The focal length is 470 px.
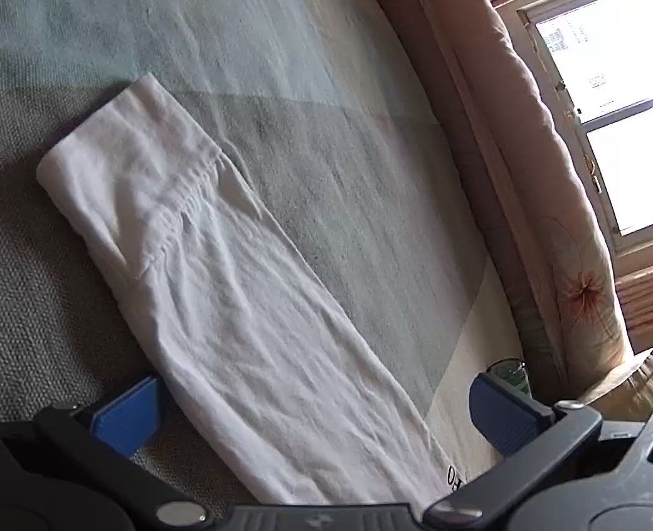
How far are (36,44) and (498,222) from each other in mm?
748

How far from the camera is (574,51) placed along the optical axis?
2120 mm

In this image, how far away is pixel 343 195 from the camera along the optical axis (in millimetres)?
329

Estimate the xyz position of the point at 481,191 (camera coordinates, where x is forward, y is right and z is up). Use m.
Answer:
(0.766, 0.266, 0.126)

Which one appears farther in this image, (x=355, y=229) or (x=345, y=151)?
(x=345, y=151)

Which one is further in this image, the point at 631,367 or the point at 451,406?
the point at 631,367

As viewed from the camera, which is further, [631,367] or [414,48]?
[414,48]

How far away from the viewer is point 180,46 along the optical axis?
216 millimetres

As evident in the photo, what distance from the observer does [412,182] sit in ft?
1.596

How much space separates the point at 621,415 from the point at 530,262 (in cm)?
30.5

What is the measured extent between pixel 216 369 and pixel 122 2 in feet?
0.579

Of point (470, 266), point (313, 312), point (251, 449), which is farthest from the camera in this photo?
point (470, 266)

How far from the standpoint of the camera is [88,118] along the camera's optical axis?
153 mm

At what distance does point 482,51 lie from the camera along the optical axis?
2.308 feet

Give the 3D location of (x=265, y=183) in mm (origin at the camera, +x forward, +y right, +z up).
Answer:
(244, -33, 43)

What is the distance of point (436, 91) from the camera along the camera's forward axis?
2.484ft

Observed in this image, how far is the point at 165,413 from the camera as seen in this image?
0.141 meters

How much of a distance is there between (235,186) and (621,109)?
2.631m

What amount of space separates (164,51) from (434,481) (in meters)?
0.315

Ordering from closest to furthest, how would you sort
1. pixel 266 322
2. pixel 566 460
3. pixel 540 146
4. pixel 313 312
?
pixel 566 460, pixel 266 322, pixel 313 312, pixel 540 146

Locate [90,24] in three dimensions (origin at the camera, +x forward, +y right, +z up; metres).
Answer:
(0.164, -0.102, 0.104)

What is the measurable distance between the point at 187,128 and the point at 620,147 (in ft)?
8.678

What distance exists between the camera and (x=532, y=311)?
0.776m
